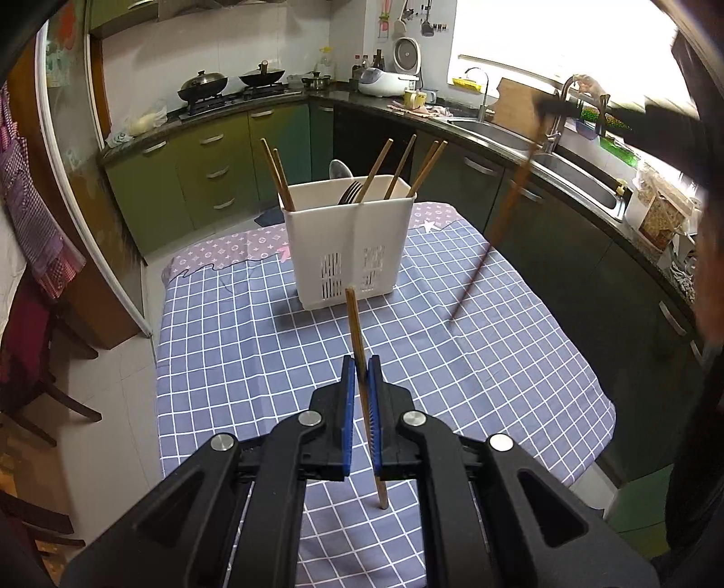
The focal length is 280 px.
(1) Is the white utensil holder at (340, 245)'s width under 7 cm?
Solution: No
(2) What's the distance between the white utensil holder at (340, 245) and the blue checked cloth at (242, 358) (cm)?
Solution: 18.5 cm
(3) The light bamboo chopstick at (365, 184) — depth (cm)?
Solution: 26.6 cm
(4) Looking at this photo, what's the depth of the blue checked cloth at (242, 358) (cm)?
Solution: 32.3 cm
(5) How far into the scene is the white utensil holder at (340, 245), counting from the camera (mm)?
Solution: 306 mm
